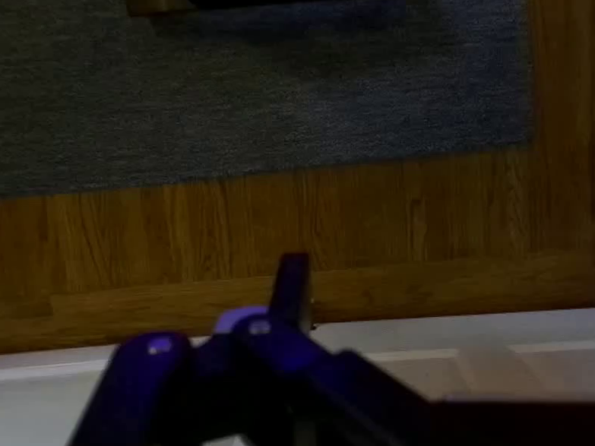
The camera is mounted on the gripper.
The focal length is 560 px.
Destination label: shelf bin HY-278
Please report the distance between the lens and the surface at <429, 200>. (Unit: feet) Round it. Leave out the unit. 4
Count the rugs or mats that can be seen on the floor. One
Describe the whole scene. The view looks down at a dimly lit brown wood floor, with a dark grey rug covering the upper part. A white panelled surface that looks like a door runs along the bottom. Dark gripper parts with a purple tint reach in front of it.
Depth of the surface at <214, 284> from the viewer (feet)? Round it. Leave out the unit. 5
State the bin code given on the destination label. HY-278
What's the as-the-crow-flies distance from the door at <430, 374> to the surface at <153, 20> (feet)? Round it. Leave out the unit. 3
From the camera's point of view, is the surface at <153, 20> or the door at <430, 374> farther away? surface at <153, 20>
